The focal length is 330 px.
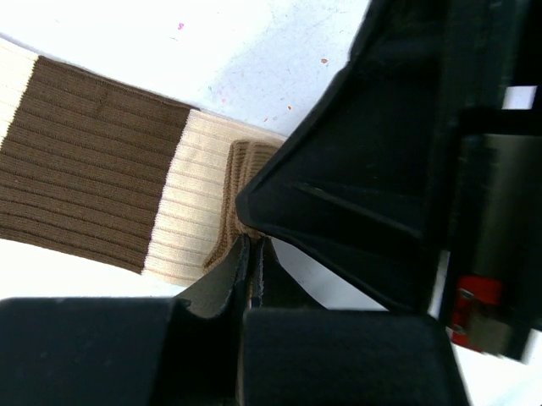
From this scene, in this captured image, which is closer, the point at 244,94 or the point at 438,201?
the point at 438,201

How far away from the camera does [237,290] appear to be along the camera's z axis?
8.7 cm

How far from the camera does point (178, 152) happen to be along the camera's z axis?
0.150m

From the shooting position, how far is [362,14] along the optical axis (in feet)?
0.516

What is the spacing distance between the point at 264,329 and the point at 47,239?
14.6cm

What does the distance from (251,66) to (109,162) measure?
0.252 ft

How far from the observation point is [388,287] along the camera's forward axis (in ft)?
0.287

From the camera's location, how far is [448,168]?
0.209 feet

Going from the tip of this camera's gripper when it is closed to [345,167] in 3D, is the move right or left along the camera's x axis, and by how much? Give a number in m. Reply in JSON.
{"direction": "right", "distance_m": 0.027}

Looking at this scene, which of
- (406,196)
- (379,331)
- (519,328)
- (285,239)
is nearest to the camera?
(379,331)

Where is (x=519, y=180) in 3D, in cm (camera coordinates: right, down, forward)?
(4.1, -0.4, 5.4)

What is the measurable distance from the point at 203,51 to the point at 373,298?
12.6cm

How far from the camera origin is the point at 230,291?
8.5 cm

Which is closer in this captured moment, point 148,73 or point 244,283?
point 244,283

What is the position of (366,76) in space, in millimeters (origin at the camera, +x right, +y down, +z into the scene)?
(23, -30, 78)

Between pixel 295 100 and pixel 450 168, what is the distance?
105 millimetres

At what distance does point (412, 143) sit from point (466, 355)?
0.541 feet

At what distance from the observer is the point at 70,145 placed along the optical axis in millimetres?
141

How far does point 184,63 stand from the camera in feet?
0.486

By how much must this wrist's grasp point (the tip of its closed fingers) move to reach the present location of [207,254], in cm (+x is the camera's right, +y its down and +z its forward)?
(-2.3, 0.5, 0.4)

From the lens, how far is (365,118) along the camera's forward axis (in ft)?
0.278

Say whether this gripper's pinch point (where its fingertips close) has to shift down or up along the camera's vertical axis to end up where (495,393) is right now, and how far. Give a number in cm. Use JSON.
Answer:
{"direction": "down", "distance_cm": 9.1}

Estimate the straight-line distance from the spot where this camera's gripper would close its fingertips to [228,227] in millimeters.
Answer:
15

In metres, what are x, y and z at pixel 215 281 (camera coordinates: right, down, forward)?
(-0.015, 0.021, 0.092)

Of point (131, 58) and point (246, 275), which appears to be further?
point (131, 58)

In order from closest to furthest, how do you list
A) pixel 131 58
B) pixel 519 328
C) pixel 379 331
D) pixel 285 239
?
pixel 379 331 < pixel 519 328 < pixel 285 239 < pixel 131 58

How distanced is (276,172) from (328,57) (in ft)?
0.255
